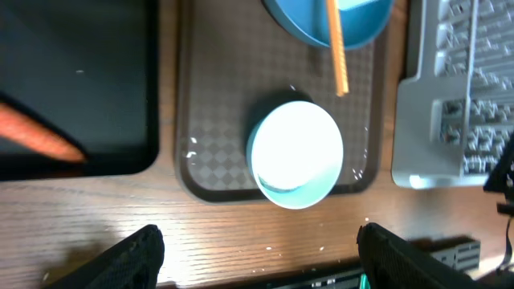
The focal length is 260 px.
Side offset from my fingertips to the carrot? Round it. Use a full sentence.

Centering the tool tip on the carrot calls for a sideways translation of 19 cm left.

teleop check: sideways distance from claw to the chopstick seen at [340, 91]? Round it. Use a full sentence.

Lining my fingers up with the chopstick seen at [340, 91] takes a sideways move of 9 cm right.

What's the straight-line gap from fingertip to the black tray seen at [79, 63]? Round it. Use a full sentence.

The straight-line distance between the gripper tips and the black tray seen at [79, 63] is 24 cm.

What depth would a depth sensor at the camera report for the carrot? Round it. Use a full sentence.

From where the picture was taken, the carrot is about 21 cm away.

How far forward must the end effector still travel before its fingertips draw level with the chopstick seen at [340, 91]? Round it. Use a full sentence.

Along the gripper's pointing direction, the chopstick seen at [340, 91] lies ahead of the fingertips by 21 cm.

